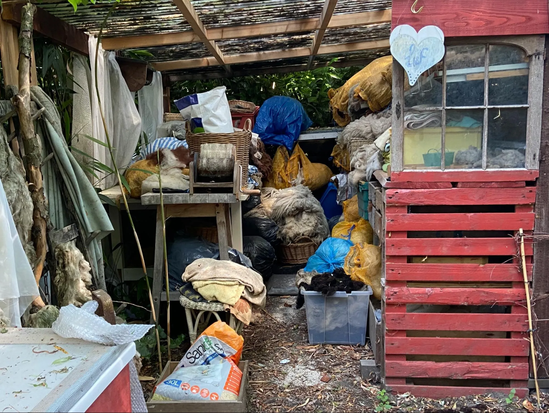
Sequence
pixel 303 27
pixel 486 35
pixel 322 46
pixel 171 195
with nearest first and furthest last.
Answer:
pixel 486 35 → pixel 171 195 → pixel 303 27 → pixel 322 46

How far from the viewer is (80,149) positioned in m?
3.47

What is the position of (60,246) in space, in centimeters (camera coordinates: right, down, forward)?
(-128, 24, 268)

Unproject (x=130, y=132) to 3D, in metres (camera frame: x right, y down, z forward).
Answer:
(-1.31, -0.67, 4.10)

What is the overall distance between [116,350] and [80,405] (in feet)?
1.01

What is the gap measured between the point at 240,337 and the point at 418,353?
3.76 ft

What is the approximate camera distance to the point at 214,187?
3637mm

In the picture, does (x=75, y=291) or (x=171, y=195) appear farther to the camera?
(x=171, y=195)

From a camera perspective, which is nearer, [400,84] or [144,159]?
[400,84]

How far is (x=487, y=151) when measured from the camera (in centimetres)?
270

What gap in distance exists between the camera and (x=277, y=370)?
3340 millimetres

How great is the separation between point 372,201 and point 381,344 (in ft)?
3.63

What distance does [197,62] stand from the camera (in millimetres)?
5645

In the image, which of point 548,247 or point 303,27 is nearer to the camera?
point 548,247

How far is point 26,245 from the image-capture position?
2424mm

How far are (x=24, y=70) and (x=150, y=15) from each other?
1.52 m

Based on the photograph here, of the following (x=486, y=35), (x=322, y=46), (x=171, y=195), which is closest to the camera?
(x=486, y=35)

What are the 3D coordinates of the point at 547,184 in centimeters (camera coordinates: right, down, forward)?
(163, -13, 269)

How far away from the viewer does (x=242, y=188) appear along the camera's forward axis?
3836mm

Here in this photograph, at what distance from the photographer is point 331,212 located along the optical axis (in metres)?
6.60

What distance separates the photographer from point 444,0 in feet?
8.38

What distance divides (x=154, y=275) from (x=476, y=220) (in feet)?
7.92

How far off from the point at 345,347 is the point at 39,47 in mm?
3217
